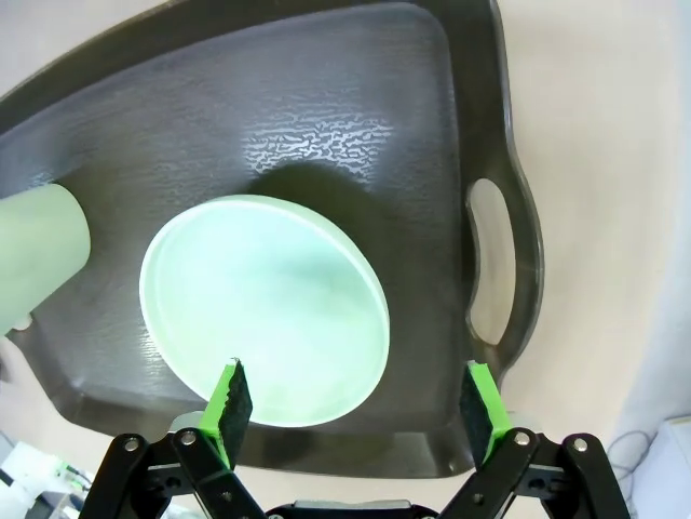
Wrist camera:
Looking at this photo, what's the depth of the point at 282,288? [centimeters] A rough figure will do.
The point at 282,288 sits about 19 cm away.

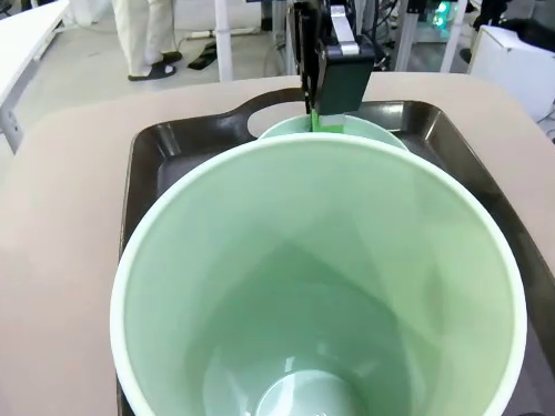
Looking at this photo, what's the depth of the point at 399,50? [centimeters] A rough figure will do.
The point at 399,50 sits about 181 cm away.

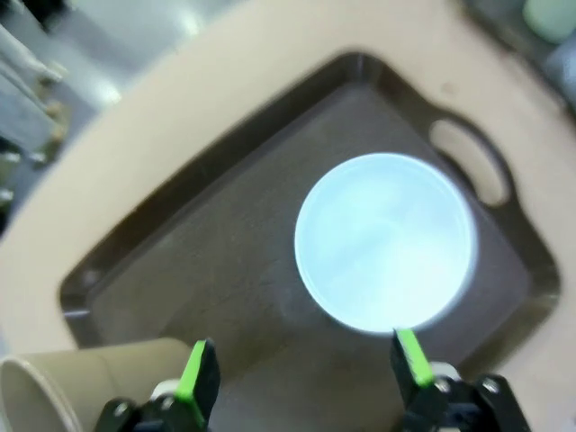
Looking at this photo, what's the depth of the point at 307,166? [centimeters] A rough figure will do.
The point at 307,166 sits about 27 cm away.

